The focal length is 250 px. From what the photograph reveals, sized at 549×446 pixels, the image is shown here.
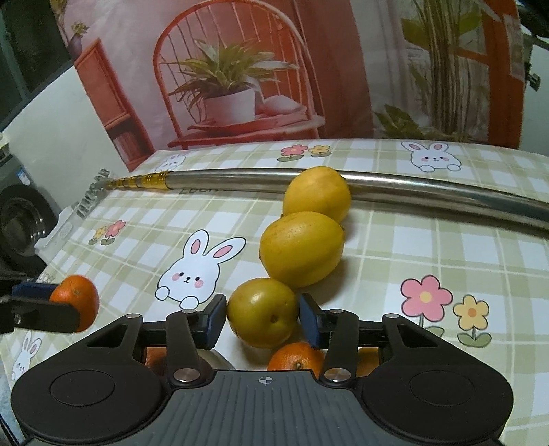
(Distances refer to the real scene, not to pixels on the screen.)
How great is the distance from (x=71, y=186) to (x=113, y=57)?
0.92m

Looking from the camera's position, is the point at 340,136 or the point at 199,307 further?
the point at 340,136

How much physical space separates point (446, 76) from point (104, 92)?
93.7cm

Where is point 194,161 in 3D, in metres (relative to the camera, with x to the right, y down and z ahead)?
(-0.126, -0.142, 0.441)

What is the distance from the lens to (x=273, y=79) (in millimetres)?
493

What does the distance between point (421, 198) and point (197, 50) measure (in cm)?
58.0

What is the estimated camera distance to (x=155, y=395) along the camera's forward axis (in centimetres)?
4.7

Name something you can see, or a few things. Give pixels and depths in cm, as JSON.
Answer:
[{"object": "yellow fruit", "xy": [262, 317], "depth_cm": 12.4}, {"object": "table", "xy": [428, 247], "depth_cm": 18.2}, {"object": "metal pole", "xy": [411, 187], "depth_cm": 20.3}]

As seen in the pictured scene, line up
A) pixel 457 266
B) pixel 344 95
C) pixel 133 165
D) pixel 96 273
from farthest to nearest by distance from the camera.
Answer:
pixel 133 165 > pixel 344 95 > pixel 96 273 > pixel 457 266

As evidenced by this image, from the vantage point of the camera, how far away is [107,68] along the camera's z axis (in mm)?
543

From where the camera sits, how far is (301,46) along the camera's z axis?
41.5 cm

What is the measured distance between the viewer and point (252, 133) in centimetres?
62.3

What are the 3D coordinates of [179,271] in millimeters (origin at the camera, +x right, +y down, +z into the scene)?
(-85, 32, 250)

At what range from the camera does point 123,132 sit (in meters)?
0.73

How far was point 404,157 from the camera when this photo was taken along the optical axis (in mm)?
282

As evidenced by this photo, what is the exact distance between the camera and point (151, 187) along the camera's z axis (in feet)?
1.33

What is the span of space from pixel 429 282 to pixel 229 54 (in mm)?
583

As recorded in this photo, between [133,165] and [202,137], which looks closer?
[202,137]
